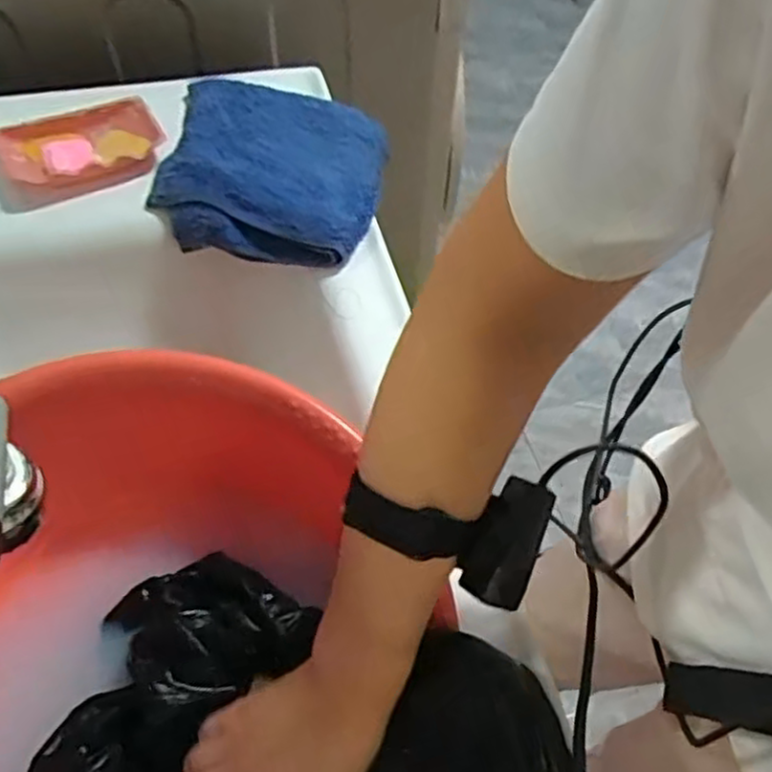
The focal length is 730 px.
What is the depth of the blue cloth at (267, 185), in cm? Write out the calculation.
Edges: (156, 169), (375, 213)
Actual span: about 19.6 cm
Span in the image = sqrt((375 - 156)^2 + (213 - 169)^2) = 223 px
Depth = focal length * actual span / span in the image = 730 * 19.6 / 223 = 64.2 cm
